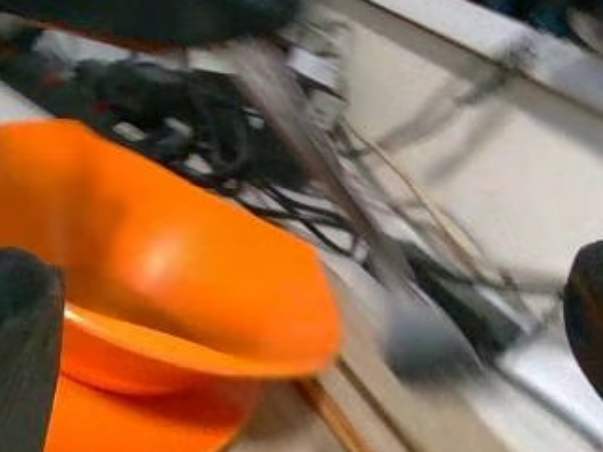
Depth-wise, the bowl @ x=151, y=274 or pixel x=129, y=14: which comes first? Pixel x=129, y=14.
how far between pixel x=424, y=4 and pixel x=204, y=42
Answer in centimeters. 62.7 cm.
does pixel x=204, y=42 sit closer to the lens than pixel x=424, y=4 does Yep.
Can you estimate how far pixel x=221, y=19 is from the bowl @ x=151, y=274 (centimeters)? 23.9 cm.
How far is pixel x=185, y=300 to pixel x=129, y=14 (centimeters)? 22.9 cm.
Length of the straight line joining pixel x=472, y=394 and pixel x=494, y=115 (centimeters)? 26.9 cm.
Need the farther of pixel x=221, y=19 and pixel x=185, y=300 from the camera. Pixel x=185, y=300.
Relative to pixel x=472, y=394, how far back does pixel x=494, y=115 sit (centimeters)? 15.8 cm.
